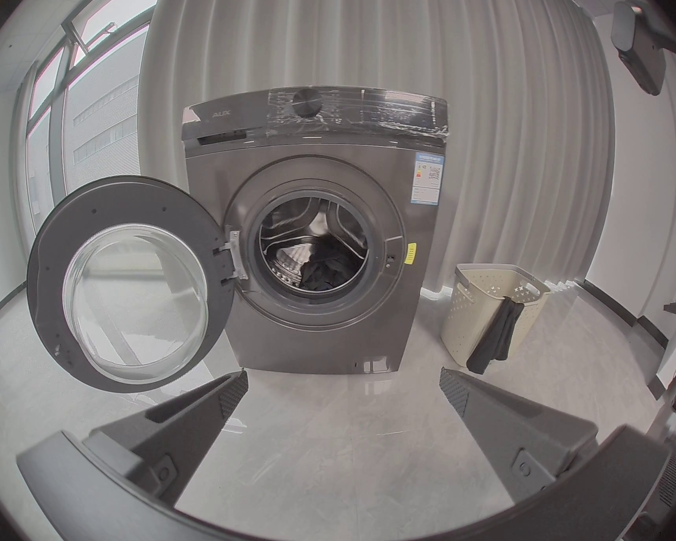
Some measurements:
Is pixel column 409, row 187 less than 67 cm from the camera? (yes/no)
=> yes
